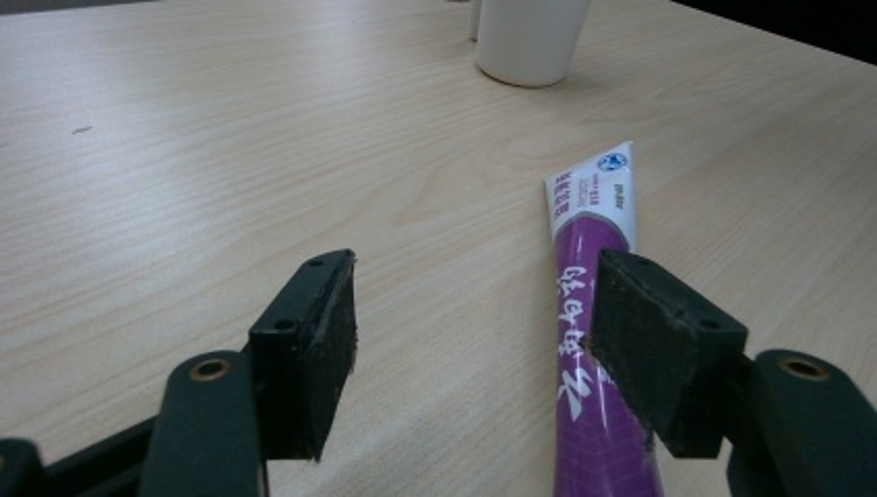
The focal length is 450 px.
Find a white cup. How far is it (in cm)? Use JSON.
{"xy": [528, 27], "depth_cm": 29.0}
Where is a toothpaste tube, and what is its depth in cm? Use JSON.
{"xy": [605, 464], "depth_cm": 10.5}
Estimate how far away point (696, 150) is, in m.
0.279
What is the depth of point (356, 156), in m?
0.236
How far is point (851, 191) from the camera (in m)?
0.260
